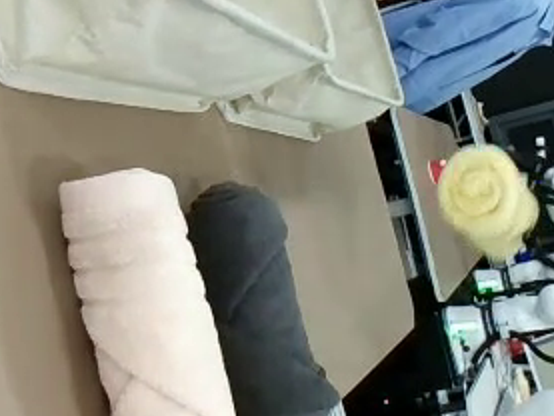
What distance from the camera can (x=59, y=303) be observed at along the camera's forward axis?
0.42 m

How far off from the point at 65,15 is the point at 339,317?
0.55m

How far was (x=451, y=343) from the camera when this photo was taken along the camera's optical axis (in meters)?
2.05

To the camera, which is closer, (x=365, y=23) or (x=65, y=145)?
(x=65, y=145)

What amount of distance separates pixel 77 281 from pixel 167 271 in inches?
2.20

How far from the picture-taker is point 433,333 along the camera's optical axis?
2018 mm

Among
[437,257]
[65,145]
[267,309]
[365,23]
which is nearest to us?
[65,145]

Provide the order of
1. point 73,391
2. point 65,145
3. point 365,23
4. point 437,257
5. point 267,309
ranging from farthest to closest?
point 437,257 → point 365,23 → point 267,309 → point 65,145 → point 73,391

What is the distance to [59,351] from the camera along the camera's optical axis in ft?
1.32

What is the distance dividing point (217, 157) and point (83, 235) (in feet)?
0.88

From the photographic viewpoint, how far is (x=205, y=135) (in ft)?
2.15

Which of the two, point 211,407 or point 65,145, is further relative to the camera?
point 65,145

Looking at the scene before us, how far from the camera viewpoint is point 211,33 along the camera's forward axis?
1.450ft

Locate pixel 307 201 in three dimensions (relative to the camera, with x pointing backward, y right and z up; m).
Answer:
(-0.856, 0.035, 0.009)

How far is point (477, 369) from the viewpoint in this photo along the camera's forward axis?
209.4 centimetres

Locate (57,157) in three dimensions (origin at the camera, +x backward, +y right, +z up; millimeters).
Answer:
(-451, -141, 34)

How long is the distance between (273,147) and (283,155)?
2.3 centimetres

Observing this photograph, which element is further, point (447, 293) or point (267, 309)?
point (447, 293)

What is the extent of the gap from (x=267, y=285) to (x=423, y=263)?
154.9cm

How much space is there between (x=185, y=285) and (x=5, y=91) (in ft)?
0.53

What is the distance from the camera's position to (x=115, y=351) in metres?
0.40

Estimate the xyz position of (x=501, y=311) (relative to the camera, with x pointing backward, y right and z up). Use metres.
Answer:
(-2.050, 0.658, -0.297)

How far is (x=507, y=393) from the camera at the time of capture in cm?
251.5
